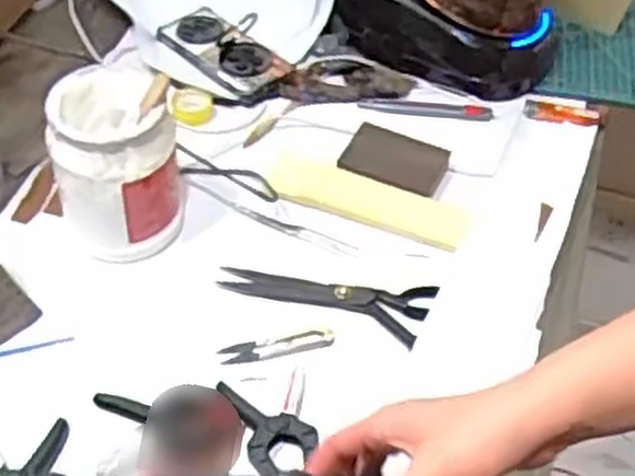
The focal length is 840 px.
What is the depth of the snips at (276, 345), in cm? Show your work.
Opposite edges: (219, 358), (334, 336)
Real size ≈ 10.5 cm
Size in the image = √((334 − 219)² + (358 − 336)²) = 117 px
Distance = focal length × real size ÷ size in the image = 840 × 10.5 ÷ 117 = 75.4 cm
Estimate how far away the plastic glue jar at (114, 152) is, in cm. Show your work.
Opposite edges: (102, 65), (126, 262)
Real size ≈ 18.7 cm
Size in the image = √((126 − 102)² + (262 − 65)²) = 198 px
Distance = focal length × real size ÷ size in the image = 840 × 18.7 ÷ 198 = 79.3 cm
